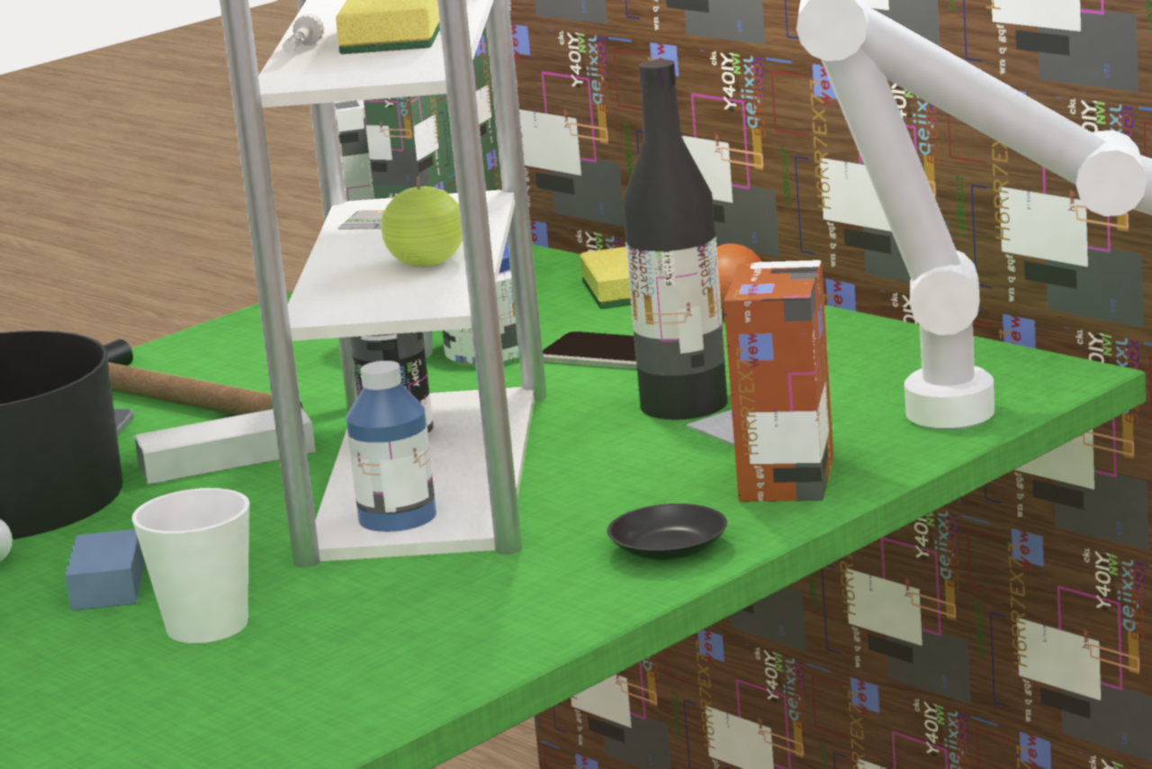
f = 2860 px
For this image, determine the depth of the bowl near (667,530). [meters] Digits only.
2.19
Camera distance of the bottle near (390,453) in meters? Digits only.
2.20
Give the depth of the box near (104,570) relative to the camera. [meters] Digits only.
2.15
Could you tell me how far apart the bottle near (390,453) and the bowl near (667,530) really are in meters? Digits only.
0.22
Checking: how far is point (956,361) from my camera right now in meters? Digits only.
2.35
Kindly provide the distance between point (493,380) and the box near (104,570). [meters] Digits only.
0.33
